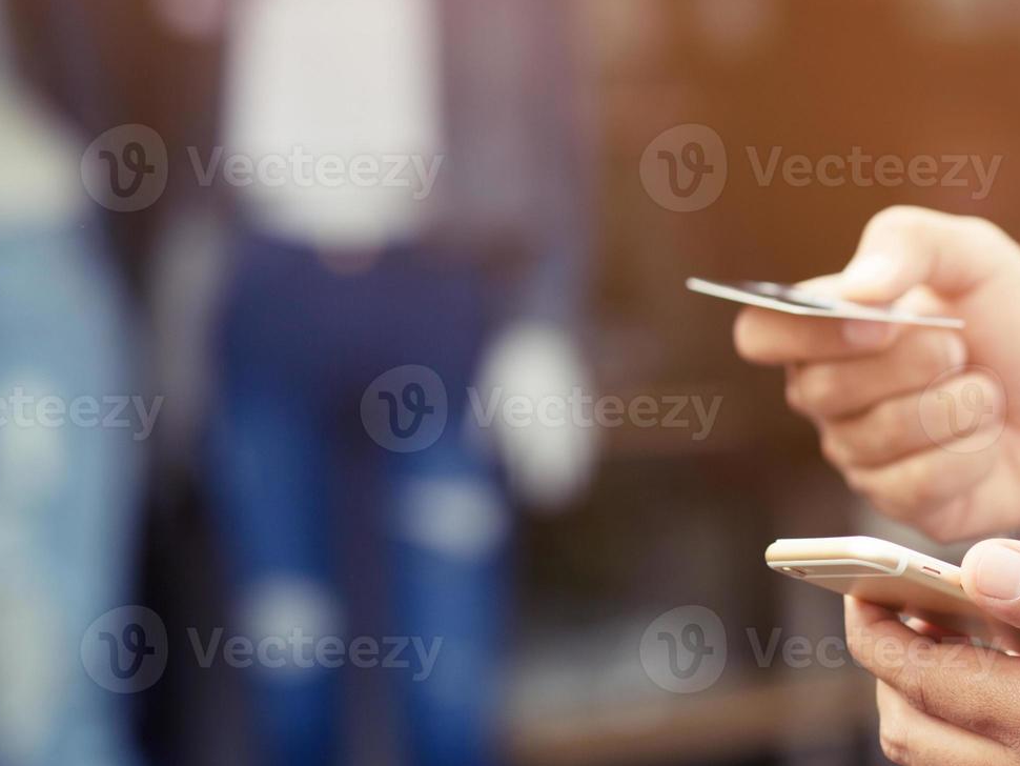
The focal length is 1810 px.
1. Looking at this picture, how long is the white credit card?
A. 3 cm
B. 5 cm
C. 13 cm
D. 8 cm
D
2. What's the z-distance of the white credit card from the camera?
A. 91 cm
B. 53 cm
B
